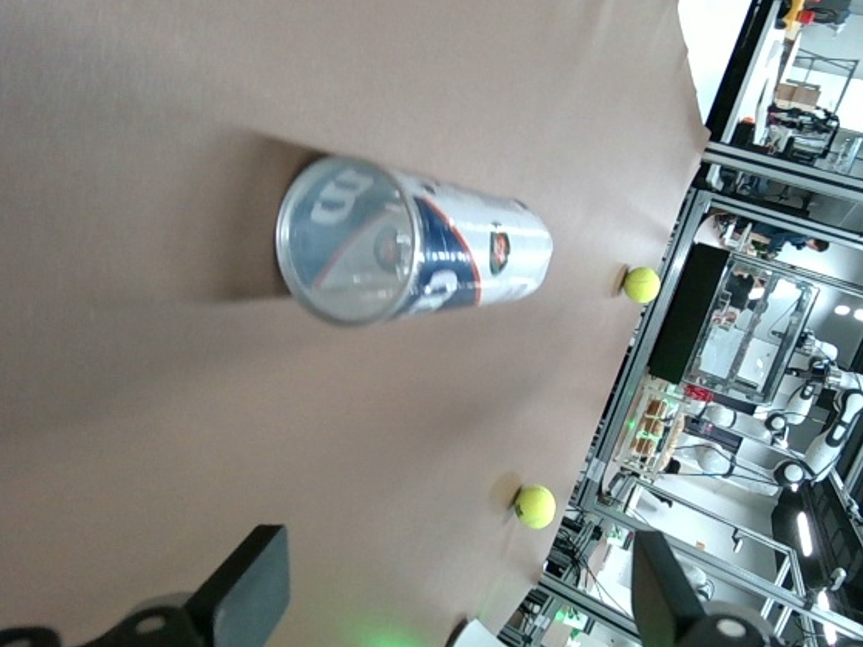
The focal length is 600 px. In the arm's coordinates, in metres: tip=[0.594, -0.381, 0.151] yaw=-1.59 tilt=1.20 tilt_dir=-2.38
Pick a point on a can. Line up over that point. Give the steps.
Can: at (379, 243)
Going straight down, the gripper lands at: (92, 365)
Error right in the image ≈ 0.107 m
Error up in the image ≈ 0.001 m
Image right, in the arm's axes = (cos(yaw), sin(yaw)) = (cos(-1.59), sin(-1.59)) = (-0.019, -1.000)
Image up, in the arm's axes = (-sin(yaw), cos(yaw)) = (1.000, -0.019)
Move = error right × image right + error up × image up = 0.107 × (-0.019, -1.000) + 0.001 × (1.000, -0.019) = (-0.001, -0.107) m
Target = tip + move = (0.594, -0.381) + (-0.001, -0.107) = (0.593, -0.488) m
Distance to move = √((-0.001)² + (-0.107)²) = 0.107 m
Lined up before moving (within 0.02 m)? 0.107 ≥ 0.02, so no
